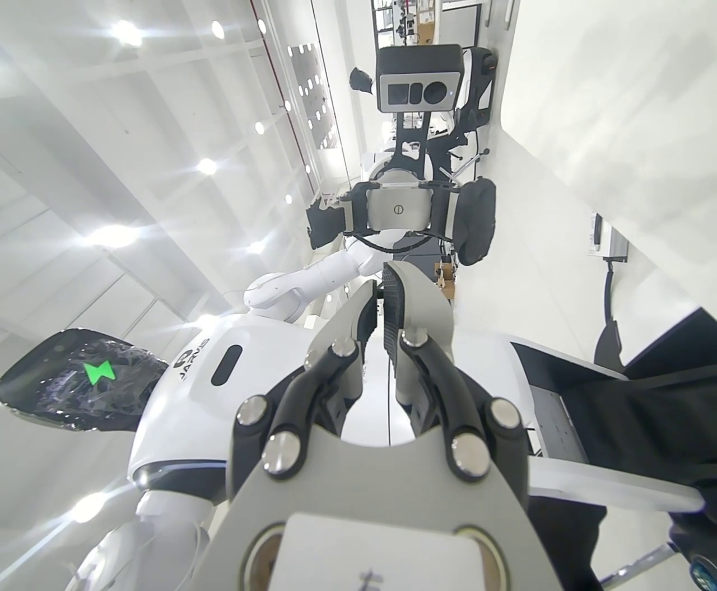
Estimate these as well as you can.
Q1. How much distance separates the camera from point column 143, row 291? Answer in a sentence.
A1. The camera is 3.8 m from point column 143, row 291.

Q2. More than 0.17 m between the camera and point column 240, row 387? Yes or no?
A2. Yes

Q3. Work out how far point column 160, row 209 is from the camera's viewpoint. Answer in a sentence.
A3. It's 3.7 m away.

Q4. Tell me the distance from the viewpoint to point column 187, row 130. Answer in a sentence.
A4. It's about 4.0 m away.

